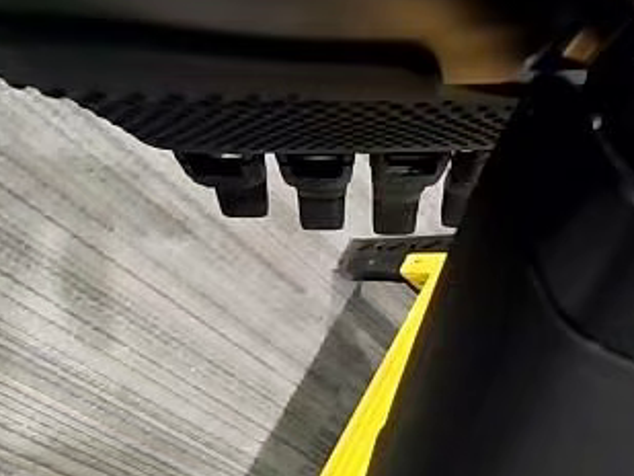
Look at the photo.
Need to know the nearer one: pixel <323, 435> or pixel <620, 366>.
Pixel <620, 366>, I think.

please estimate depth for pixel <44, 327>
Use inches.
It's 22.6in away.

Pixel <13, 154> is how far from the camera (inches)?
It's roughly 22.0in from the lens.

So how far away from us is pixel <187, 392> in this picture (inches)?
25.1in, roughly.

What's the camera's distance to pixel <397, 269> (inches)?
Roughly 25.1in.

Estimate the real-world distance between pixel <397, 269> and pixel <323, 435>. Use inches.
approx 9.0in

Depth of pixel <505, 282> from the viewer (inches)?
2.8in, roughly.

